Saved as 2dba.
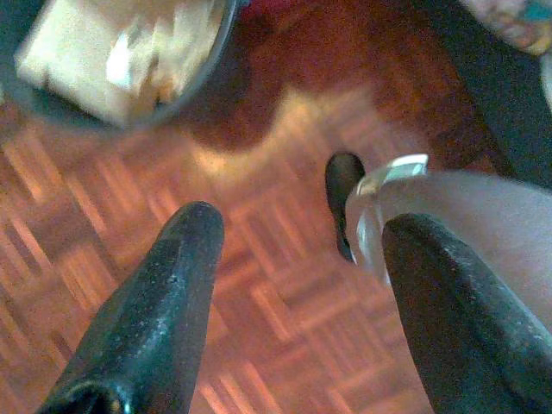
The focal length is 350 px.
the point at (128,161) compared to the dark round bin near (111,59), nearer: the dark round bin near (111,59)
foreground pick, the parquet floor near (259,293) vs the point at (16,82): the point at (16,82)
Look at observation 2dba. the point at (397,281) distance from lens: 3.8 inches
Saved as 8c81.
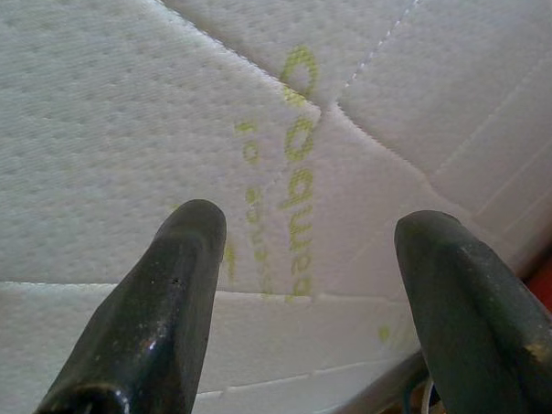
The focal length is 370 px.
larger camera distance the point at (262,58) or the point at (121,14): the point at (262,58)
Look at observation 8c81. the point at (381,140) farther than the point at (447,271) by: 4.1 inches
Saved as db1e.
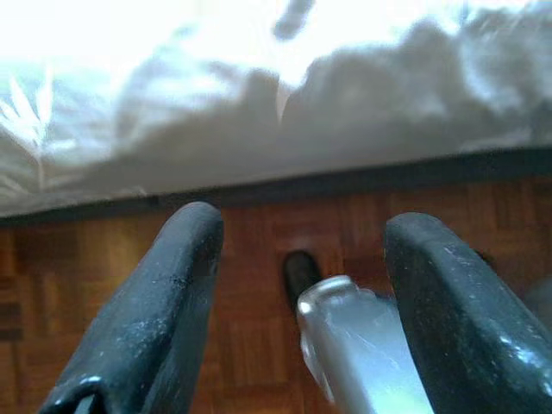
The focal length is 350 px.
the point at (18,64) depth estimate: 8.0 inches
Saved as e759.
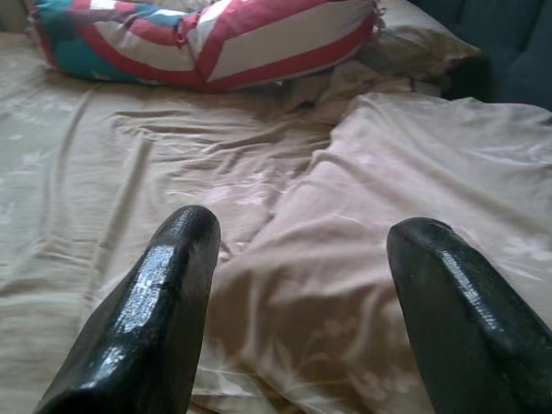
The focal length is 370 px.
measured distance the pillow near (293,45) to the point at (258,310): 21.8 inches
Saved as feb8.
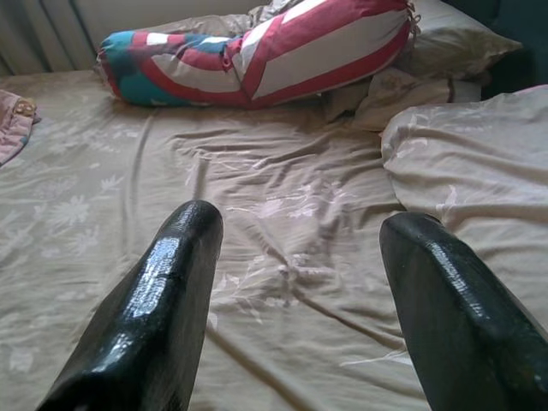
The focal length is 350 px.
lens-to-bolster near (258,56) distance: 30.0 inches
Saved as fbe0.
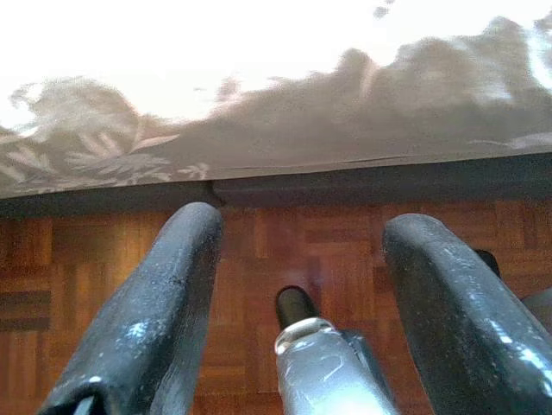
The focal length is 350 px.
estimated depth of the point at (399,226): 3.7 inches
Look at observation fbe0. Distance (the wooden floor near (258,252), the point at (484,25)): 22.3 inches
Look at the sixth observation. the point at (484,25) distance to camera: 9.3 inches
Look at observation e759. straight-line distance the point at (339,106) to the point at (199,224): 27.6 inches
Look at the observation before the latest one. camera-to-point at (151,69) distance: 33.6 inches
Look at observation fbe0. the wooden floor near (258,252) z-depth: 28.6 inches
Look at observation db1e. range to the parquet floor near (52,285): 26.8 inches
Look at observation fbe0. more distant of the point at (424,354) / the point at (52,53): the point at (52,53)
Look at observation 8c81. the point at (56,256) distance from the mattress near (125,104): 2.6 inches
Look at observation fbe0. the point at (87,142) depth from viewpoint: 11.9 inches
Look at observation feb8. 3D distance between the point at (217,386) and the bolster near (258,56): 26.3 inches
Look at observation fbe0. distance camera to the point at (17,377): 28.7 inches
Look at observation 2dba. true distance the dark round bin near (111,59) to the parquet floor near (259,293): 18.1 inches
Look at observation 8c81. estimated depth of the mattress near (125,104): 4.4 inches
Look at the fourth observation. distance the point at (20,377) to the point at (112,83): 28.1 inches
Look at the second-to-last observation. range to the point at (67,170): 28.0 inches
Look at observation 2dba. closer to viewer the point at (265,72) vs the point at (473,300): the point at (473,300)
